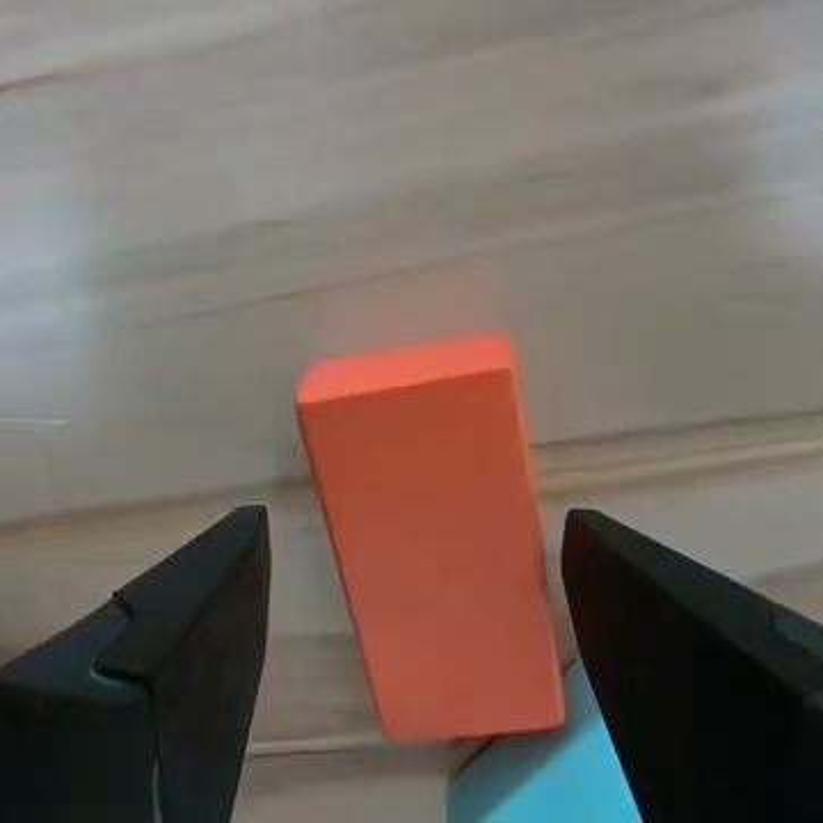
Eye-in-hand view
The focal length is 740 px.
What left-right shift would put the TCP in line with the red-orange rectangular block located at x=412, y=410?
Left 0.4 cm.
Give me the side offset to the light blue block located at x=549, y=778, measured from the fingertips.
Right 2.0 cm.
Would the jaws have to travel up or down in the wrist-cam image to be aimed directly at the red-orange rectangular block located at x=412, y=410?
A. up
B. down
A. up
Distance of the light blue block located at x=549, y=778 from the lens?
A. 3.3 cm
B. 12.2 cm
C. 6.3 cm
B. 12.2 cm
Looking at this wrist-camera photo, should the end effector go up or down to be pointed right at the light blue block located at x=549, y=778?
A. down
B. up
A. down
